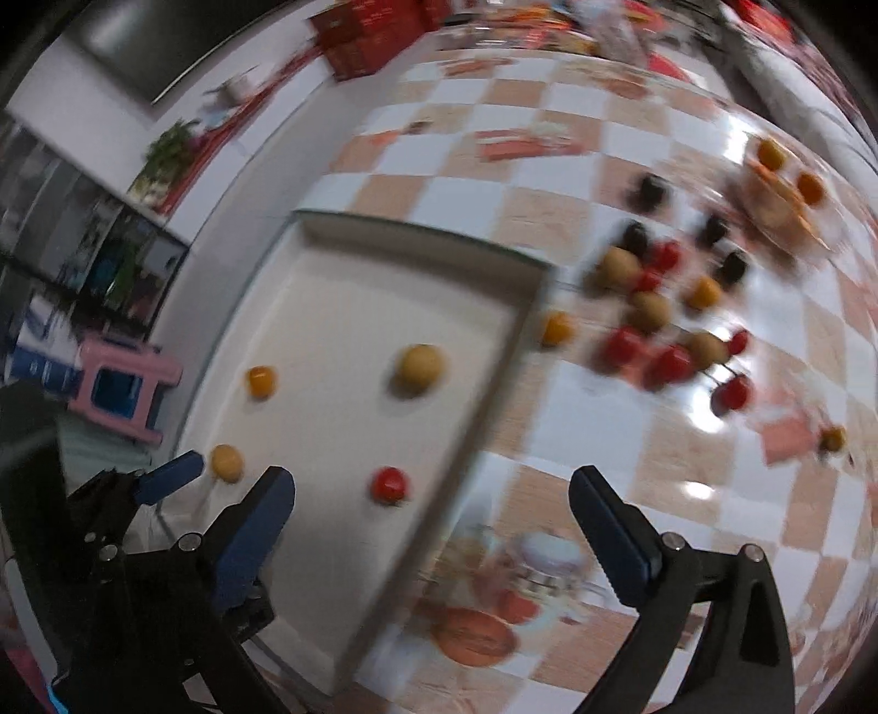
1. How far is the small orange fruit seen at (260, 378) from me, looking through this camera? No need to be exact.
~8 inches
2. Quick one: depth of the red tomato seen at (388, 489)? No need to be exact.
~7 inches
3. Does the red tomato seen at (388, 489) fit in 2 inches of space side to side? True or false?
true
